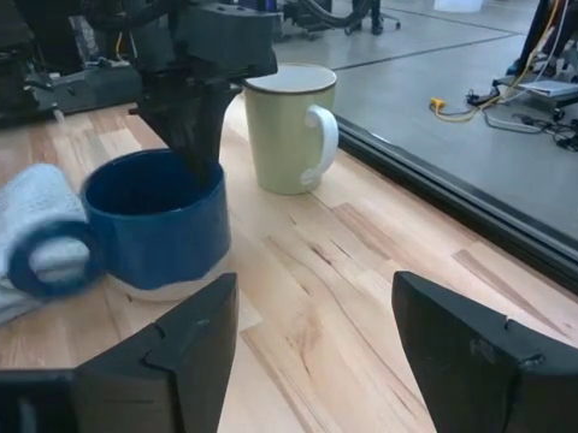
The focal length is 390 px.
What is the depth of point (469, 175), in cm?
205.9
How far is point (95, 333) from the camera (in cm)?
28.6
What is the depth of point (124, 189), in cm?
31.5
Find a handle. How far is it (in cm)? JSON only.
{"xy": [27, 282], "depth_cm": 28.1}
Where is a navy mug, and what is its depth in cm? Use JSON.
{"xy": [154, 235], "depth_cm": 26.1}
